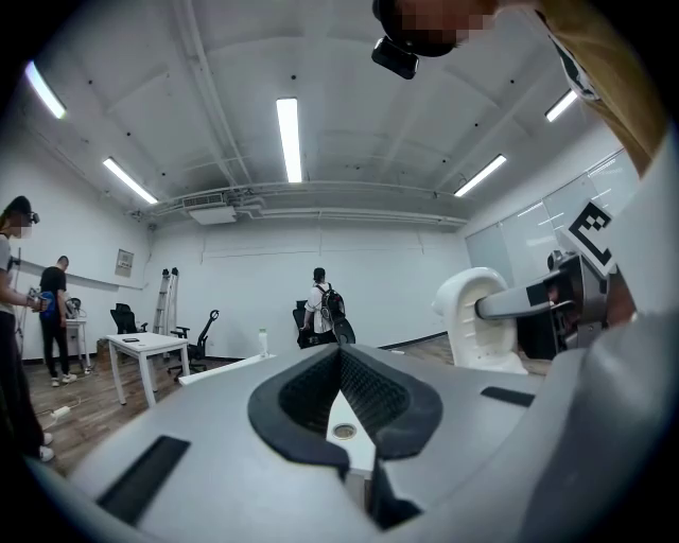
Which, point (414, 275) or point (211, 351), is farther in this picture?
point (414, 275)

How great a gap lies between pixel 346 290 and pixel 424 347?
6.526 feet

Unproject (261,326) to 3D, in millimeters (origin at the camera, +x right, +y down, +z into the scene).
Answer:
(-1448, 1100, 2785)

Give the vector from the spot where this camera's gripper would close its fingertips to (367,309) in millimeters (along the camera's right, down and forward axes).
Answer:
(604, 775, 3055)

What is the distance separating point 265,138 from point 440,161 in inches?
141.43

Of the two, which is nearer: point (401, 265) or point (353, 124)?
point (353, 124)

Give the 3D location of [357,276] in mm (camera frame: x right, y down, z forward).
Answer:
(403, 159, 3286)

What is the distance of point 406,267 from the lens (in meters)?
3.510

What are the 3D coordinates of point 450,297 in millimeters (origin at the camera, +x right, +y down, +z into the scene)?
(134, 35, 166)

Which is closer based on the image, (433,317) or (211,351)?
(211,351)

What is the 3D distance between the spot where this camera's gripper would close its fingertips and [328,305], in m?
2.065

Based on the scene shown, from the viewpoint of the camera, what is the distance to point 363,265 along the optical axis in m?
3.362

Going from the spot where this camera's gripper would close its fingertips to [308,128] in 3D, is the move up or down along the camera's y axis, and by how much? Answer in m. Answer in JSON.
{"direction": "up", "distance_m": 2.329}

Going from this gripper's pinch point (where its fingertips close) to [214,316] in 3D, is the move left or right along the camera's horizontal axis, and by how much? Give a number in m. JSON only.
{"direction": "left", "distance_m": 2.137}

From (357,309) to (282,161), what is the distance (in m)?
3.169

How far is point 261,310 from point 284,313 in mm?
459

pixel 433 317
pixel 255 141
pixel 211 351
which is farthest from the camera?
pixel 433 317

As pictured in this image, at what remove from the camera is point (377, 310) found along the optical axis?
3.189 meters

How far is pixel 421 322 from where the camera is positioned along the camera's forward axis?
3271 millimetres

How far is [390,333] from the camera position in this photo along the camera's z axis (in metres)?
3.128

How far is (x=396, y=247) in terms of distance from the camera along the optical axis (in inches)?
141.36

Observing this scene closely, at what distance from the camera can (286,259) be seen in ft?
10.311

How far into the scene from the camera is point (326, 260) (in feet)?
10.724

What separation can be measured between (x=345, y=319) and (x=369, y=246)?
1890 mm

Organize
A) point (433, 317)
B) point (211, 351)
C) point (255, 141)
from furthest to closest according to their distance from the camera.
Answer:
point (433, 317)
point (211, 351)
point (255, 141)

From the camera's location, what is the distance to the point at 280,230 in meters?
3.255

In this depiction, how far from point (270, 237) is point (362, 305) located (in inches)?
94.22
